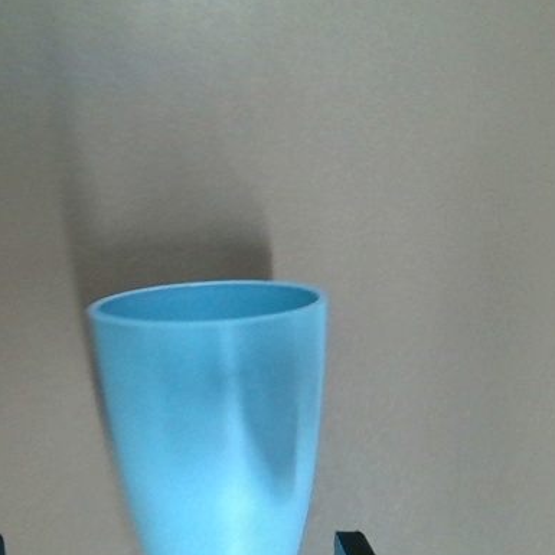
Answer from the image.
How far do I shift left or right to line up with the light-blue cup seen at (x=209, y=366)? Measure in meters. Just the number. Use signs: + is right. +0.011
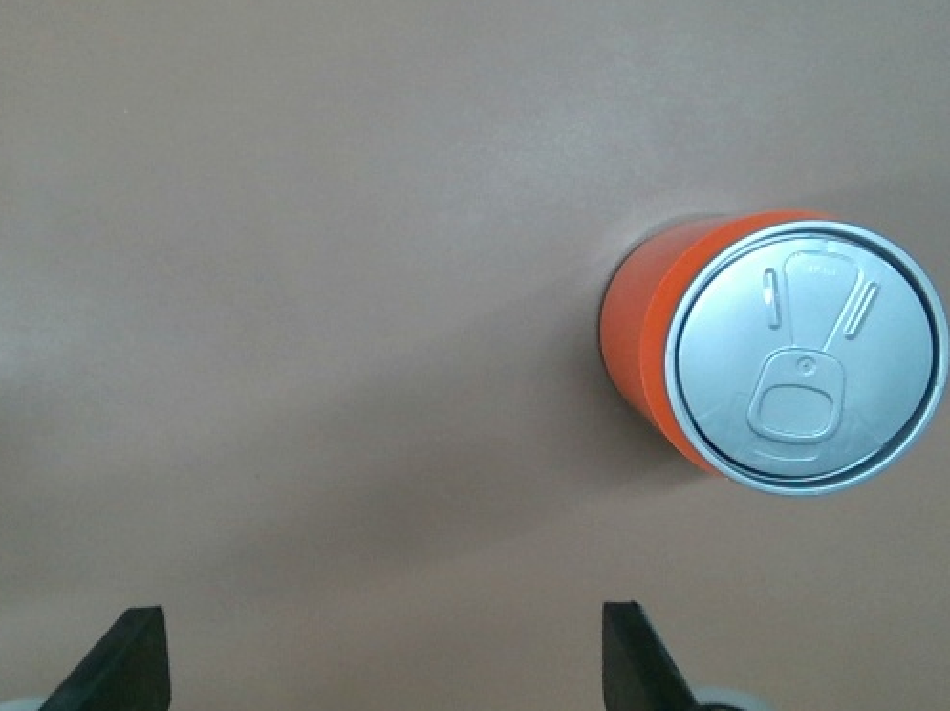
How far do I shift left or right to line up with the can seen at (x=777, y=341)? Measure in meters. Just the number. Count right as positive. +0.216
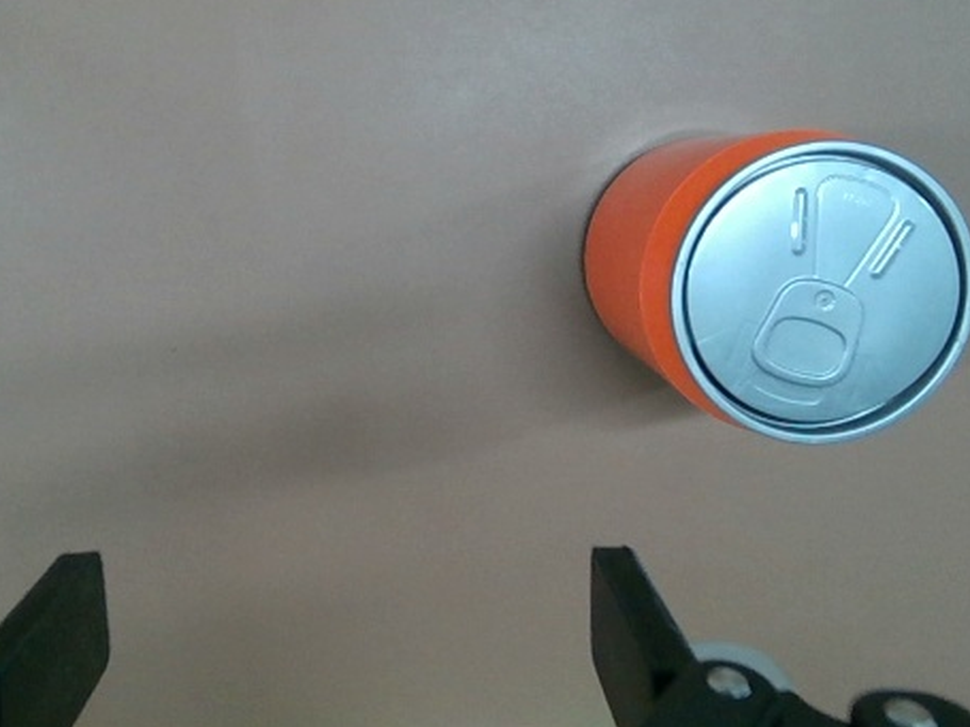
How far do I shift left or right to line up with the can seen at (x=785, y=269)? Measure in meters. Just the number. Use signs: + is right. +0.219
